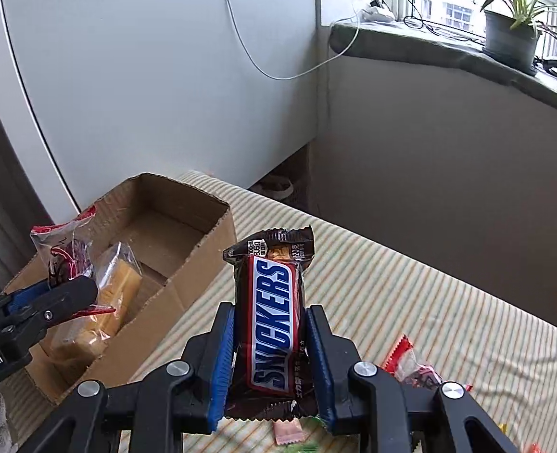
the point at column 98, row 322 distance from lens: 20 centimeters
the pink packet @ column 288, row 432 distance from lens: 19 centimeters
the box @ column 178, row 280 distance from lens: 24 centimeters
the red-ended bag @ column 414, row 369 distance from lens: 20 centimeters
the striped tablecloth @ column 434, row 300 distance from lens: 27 centimeters
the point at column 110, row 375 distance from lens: 19 centimeters
